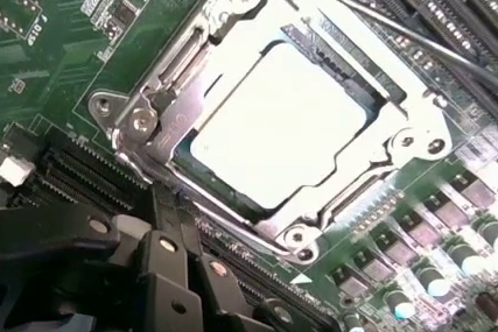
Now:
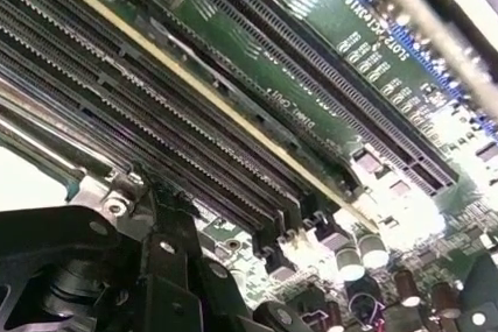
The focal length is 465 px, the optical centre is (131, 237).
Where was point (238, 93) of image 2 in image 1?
out of view
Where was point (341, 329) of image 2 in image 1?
out of view
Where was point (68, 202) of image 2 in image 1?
[361, 134]
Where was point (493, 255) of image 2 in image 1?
out of view
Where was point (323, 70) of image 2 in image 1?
out of view
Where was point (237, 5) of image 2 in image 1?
out of view
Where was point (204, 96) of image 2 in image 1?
out of view
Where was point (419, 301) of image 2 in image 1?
out of view
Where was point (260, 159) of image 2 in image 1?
out of view
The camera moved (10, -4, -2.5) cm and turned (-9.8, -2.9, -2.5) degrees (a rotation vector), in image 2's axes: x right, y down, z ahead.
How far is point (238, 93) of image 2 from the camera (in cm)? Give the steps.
In image 1: out of view, so can't triangulate
Estimated depth ≈ 12.7 cm
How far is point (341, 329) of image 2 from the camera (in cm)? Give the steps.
In image 1: out of view, so can't triangulate
Estimated depth ≈ 17.4 cm
